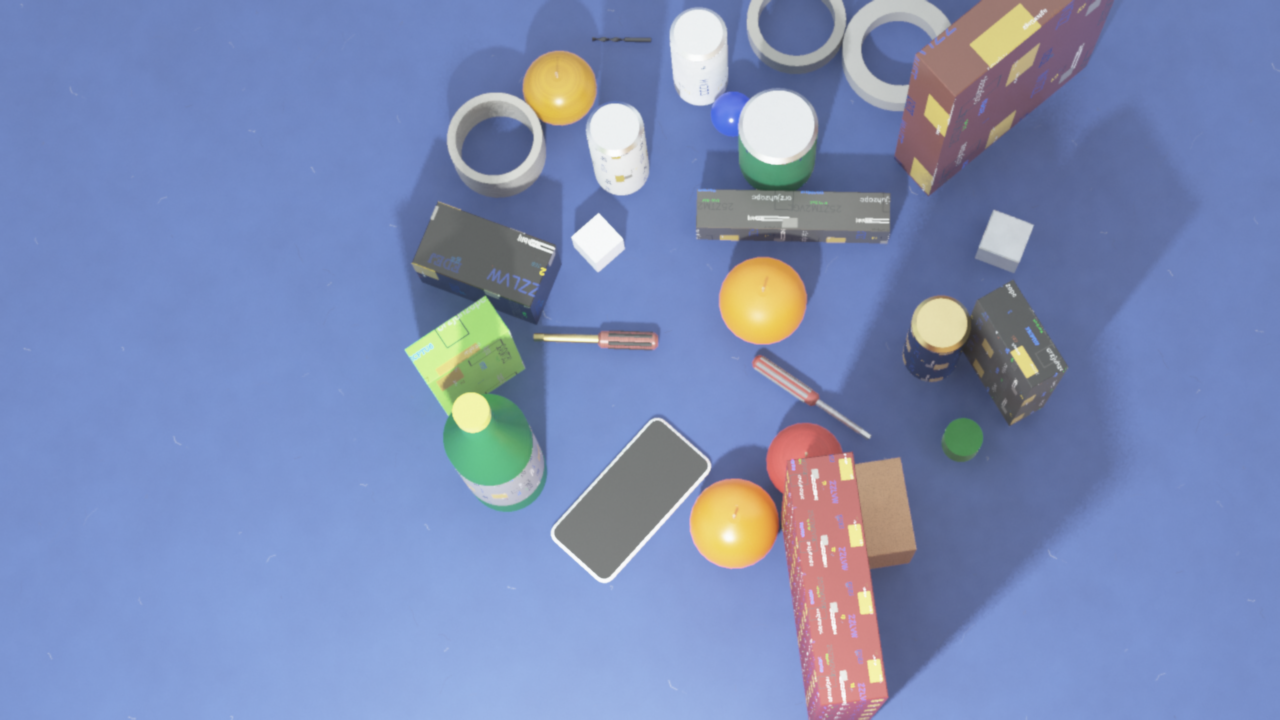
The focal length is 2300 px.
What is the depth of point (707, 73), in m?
2.172
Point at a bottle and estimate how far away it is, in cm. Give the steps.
Location: (495, 451)
Edges: (457, 469), (531, 432)
Size in pixels = sqrt((531 - 457)^2 + (469 - 432)^2) = 83 px
True size: about 7.2 cm
Distance = focal length * true size / size in pixels = 2300 * 7.2 / 83 = 199.5 cm
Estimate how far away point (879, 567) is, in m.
2.155
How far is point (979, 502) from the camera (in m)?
2.166
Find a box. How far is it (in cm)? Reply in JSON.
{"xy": [832, 589], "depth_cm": 183.4}
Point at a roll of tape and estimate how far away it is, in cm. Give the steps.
Location: (485, 111)
Edges: (480, 95), (513, 194)
Size in pixels = sqrt((513 - 480)^2 + (194 - 95)^2) = 104 px
True size: about 10.1 cm
Distance = focal length * true size / size in pixels = 2300 * 10.1 / 104 = 223.4 cm
